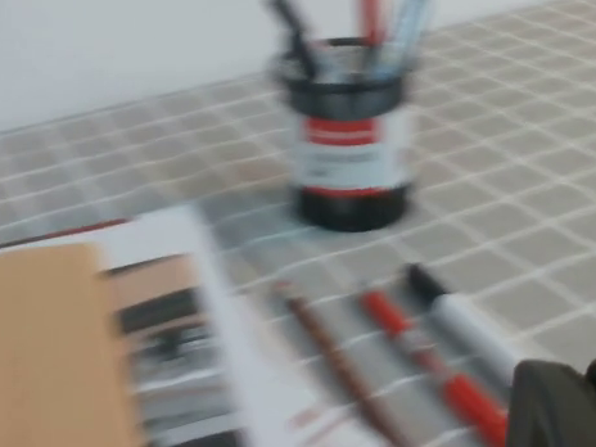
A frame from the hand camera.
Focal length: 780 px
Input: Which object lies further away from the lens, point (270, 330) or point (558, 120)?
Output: point (558, 120)
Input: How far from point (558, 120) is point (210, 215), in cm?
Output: 28 cm
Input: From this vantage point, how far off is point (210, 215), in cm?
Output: 52 cm
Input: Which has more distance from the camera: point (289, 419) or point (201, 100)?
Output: point (201, 100)
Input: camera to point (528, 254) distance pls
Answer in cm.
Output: 46 cm
